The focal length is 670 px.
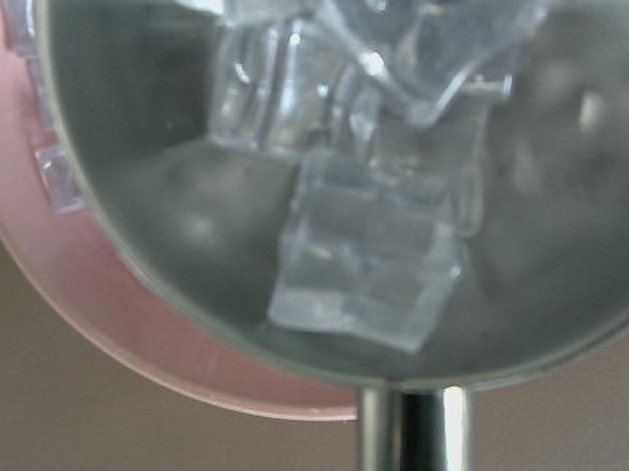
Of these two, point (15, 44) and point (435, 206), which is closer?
point (435, 206)

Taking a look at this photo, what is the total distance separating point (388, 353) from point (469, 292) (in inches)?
1.11

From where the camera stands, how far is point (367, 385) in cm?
9.8

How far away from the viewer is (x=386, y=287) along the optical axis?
0.102 m

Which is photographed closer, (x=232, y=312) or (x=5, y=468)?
(x=232, y=312)

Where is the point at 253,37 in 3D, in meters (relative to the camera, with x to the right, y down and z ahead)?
(-0.015, -0.048, 0.162)

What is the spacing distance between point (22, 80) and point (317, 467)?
0.177 meters

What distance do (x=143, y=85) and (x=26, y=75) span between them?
0.179 feet

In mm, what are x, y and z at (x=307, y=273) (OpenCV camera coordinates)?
(-1, 6, 107)

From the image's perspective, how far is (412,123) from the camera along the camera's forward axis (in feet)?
0.426

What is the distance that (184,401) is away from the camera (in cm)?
27.1

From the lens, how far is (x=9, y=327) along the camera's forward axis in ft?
0.893

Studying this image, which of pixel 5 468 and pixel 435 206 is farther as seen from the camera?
pixel 5 468

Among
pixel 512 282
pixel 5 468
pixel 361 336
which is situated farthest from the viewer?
pixel 5 468

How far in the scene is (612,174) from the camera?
0.496 ft

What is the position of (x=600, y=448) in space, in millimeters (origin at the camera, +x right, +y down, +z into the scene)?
(115, 86, 271)

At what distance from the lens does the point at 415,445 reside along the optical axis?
9.7 centimetres

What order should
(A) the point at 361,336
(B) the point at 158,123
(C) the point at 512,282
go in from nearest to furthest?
(A) the point at 361,336 < (C) the point at 512,282 < (B) the point at 158,123

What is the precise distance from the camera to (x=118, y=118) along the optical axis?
16.5 cm

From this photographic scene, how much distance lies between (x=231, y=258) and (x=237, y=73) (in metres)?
0.052

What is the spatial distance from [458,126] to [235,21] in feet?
0.212

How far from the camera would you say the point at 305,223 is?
4.32 inches
